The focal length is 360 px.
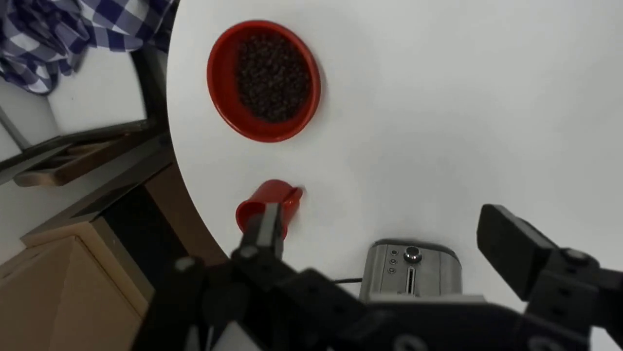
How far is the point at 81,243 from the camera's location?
3.022 ft

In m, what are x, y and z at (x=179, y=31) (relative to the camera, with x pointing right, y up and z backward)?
(-0.210, 0.227, -0.559)

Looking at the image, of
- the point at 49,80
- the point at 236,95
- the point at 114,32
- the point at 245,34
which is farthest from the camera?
the point at 49,80

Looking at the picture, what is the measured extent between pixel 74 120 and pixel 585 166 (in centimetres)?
119.2

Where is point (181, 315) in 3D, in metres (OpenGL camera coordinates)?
(-0.032, -0.034, -0.087)

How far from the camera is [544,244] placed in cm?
12.4

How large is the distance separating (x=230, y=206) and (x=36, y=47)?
58.8 centimetres

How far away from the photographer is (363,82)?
1.656 ft

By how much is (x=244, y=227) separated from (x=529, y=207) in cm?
44.1

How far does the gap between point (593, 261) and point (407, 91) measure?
405mm

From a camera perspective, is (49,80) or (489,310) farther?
(49,80)

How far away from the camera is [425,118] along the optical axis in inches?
19.73

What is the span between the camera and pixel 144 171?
1119mm

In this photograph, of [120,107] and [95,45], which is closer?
[95,45]

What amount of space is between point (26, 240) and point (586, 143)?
1339 mm

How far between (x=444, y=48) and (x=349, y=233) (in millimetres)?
343

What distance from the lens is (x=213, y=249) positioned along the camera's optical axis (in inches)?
46.32

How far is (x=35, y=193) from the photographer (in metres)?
1.09

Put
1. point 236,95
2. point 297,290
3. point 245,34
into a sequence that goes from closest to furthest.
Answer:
point 297,290 < point 245,34 < point 236,95

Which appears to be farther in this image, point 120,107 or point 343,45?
point 120,107

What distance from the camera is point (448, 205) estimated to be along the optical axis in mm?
555

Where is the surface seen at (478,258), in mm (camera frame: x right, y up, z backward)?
(269, -132, -583)

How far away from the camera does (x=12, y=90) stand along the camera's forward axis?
3.394ft
